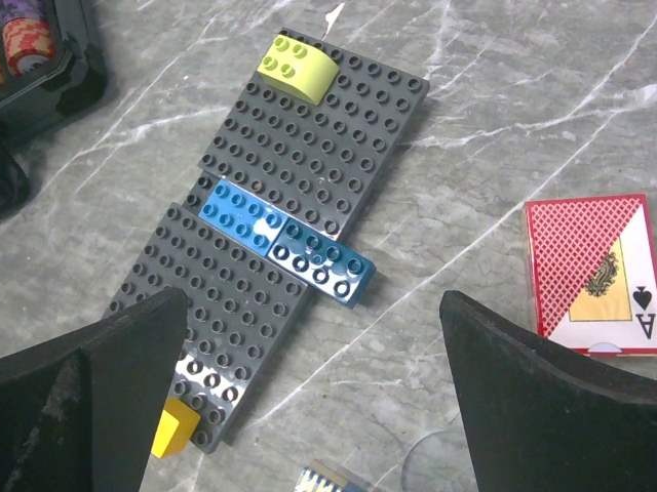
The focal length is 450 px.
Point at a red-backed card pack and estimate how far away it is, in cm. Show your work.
Position in the image: (596, 286)
Endpoints: (590, 198), (605, 353)
Apparent size = √((605 - 590)² + (353 - 198)²) = 156 px
Actual size ≈ 8.8 cm
Distance from the camera = focal length × actual size / apparent size = 450 × 8.8 / 156 = 25.4 cm
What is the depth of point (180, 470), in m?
0.308
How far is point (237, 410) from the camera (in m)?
0.292
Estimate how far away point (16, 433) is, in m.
0.070
